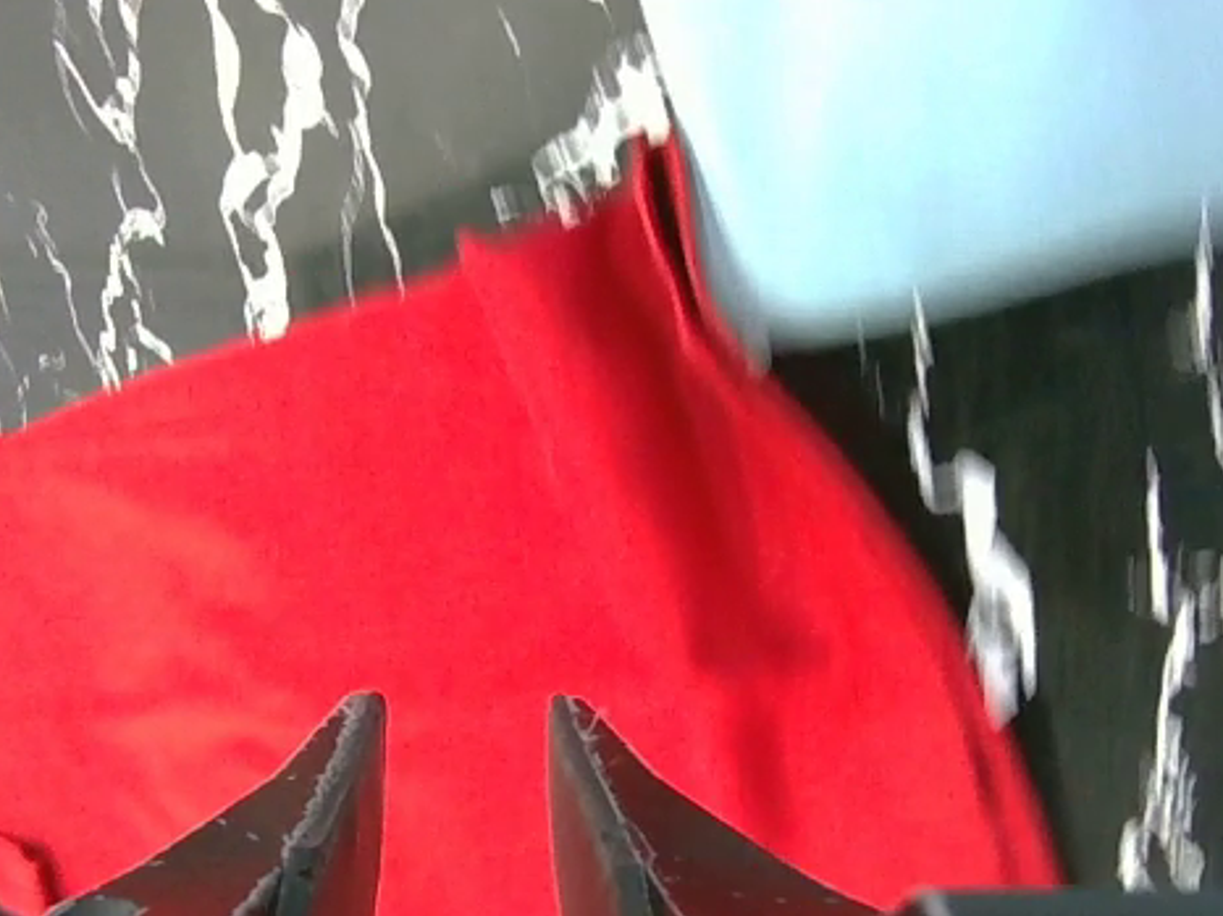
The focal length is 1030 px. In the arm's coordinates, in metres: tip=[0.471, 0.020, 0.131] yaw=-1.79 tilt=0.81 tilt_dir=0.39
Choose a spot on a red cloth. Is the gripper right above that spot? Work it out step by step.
Red cloth: at (513, 484)
Going straight down, the gripper lands at: (691, 579)
Offset right in the image: about -0.055 m
Offset up in the image: about 0.015 m
Image right, in the arm's axes = (cos(yaw), sin(yaw)) = (cos(-1.79), sin(-1.79)) = (-0.217, -0.976)
Image up, in the arm's axes = (-sin(yaw), cos(yaw)) = (0.976, -0.217)
Move = offset right * image right + offset up * image up = -0.055 * (-0.217, -0.976) + 0.015 * (0.976, -0.217) = (0.027, 0.050) m
Target = tip + move = (0.471, 0.020) + (0.027, 0.050) = (0.498, 0.070) m
Distance to move = sqrt(0.027^2 + 0.050^2) = 0.057 m
Lined up (within 0.02 m)? 0.057 >= 0.02, so no
